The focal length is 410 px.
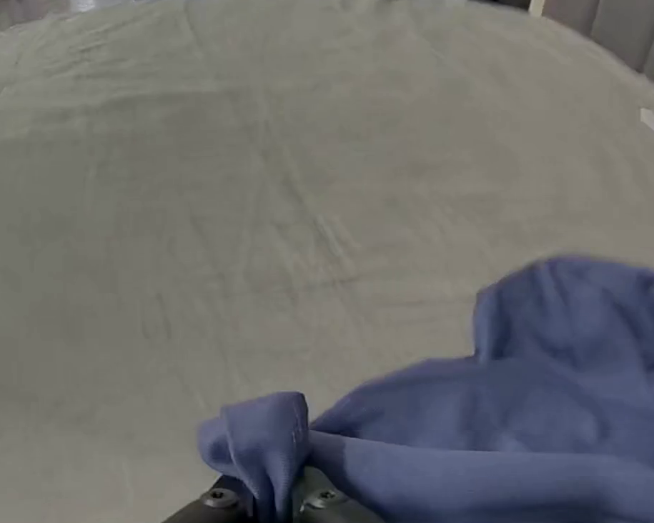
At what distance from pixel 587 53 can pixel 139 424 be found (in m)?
1.045

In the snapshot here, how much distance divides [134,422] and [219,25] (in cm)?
47.5

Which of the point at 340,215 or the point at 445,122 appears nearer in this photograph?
the point at 340,215

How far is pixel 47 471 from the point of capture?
10.7cm

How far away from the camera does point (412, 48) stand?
460mm

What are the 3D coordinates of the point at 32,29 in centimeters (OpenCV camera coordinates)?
(-42.8, -37.0, 44.5)

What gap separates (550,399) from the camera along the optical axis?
0.147 metres

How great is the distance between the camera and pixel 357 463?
0.366 feet

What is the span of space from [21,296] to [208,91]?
0.223 m

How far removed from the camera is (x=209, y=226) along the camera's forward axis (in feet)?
0.654

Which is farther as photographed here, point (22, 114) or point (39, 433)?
point (22, 114)

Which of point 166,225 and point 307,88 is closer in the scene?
point 166,225

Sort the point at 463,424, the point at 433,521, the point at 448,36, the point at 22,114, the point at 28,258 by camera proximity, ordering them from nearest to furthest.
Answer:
the point at 433,521
the point at 463,424
the point at 28,258
the point at 22,114
the point at 448,36

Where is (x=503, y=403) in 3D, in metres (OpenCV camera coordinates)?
(0.070, 0.054, 0.145)

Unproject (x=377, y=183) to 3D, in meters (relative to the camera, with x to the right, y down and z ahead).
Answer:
(0.031, -0.047, 0.246)

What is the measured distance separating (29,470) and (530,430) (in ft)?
0.618

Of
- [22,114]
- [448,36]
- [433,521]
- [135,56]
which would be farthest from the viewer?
[448,36]

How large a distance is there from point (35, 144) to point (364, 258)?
0.242m

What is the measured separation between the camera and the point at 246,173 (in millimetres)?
233

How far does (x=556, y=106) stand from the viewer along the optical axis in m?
0.423

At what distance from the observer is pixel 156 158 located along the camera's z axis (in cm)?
23.4

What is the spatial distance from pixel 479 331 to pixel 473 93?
0.994 ft

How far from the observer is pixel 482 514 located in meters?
0.107
